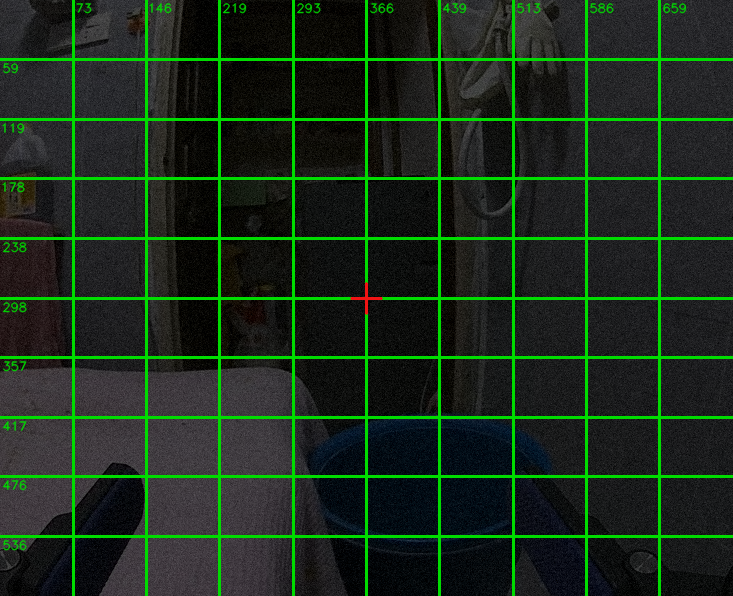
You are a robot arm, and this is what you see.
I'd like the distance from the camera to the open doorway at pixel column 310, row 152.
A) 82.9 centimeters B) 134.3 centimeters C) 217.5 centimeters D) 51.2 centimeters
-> C
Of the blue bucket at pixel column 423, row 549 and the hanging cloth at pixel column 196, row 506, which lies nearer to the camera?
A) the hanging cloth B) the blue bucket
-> A
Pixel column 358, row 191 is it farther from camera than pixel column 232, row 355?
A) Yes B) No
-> B
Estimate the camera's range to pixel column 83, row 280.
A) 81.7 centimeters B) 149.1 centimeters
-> A
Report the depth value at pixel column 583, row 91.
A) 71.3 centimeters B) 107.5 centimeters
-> A
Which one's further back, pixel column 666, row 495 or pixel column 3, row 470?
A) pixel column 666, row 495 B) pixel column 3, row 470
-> A
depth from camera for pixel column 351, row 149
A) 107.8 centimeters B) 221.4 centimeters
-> B
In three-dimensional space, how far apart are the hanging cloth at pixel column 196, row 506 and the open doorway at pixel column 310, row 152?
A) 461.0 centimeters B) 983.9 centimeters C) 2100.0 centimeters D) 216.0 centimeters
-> D
